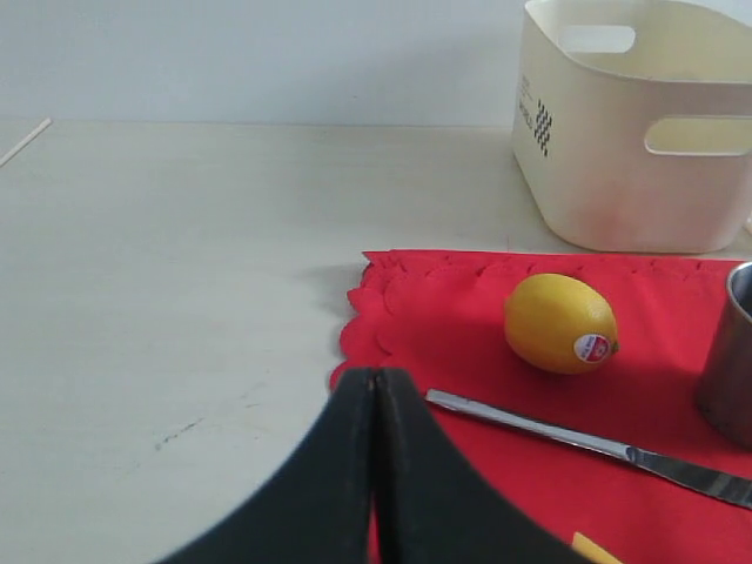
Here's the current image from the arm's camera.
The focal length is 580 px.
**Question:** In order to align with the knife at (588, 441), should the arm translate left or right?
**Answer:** Right

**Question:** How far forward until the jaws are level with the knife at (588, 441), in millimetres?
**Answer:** About 153 millimetres

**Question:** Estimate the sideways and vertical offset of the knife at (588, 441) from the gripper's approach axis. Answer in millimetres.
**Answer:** 111 millimetres right and 127 millimetres down

